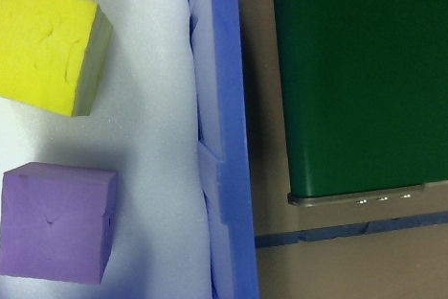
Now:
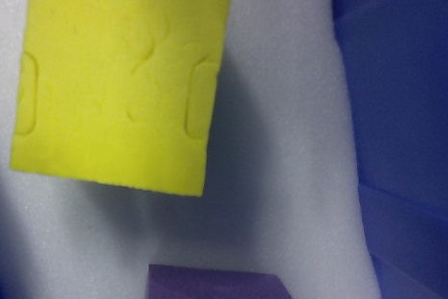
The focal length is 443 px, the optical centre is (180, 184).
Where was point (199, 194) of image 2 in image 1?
[69, 115]
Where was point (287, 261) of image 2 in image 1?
[146, 184]
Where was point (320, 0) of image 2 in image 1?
[181, 19]
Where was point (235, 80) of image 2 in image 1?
[124, 62]
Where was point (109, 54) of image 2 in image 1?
[27, 30]
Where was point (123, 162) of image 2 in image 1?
[28, 91]
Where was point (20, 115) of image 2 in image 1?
out of view
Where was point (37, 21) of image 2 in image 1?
out of view
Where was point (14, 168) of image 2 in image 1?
out of view
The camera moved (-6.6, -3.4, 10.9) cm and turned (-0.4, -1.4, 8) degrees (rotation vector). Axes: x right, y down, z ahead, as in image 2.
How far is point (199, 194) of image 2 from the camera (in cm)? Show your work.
In image 1: (69, 115)
Lens distortion: small
With the camera's turn undone = (69, 115) rotated by (0.4, 1.4, -8) degrees = (72, 128)
Shift in x = 72 − 199 = -127 px
Pixels from centre = 72 − 180 = -108 px
Depth = (focal length × move right − pixels from centre × move ahead) ÷ shift = (443 × (-6.6) − (-108) × 10.9) ÷ (-127) = (-2923.8 − (-1177.2)) ÷ (-127) = -1746.6 ÷ (-127) = 13.8 cm
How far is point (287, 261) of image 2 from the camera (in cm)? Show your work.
In image 1: (146, 184)
Lens distortion: small
With the camera's turn undone = (146, 184) rotated by (0.4, 1.4, -8) degrees = (157, 185)
Shift in x = 157 − 287 = -130 px
Pixels from centre = 157 − 180 = -23 px
Depth = (focal length × move right − pixels from centre × move ahead) ÷ shift = (443 × (-6.6) − (-23) × 10.9) ÷ (-130) = (-2923.8 − (-250.7)) ÷ (-130) = -2673.1 ÷ (-130) = 20.6 cm
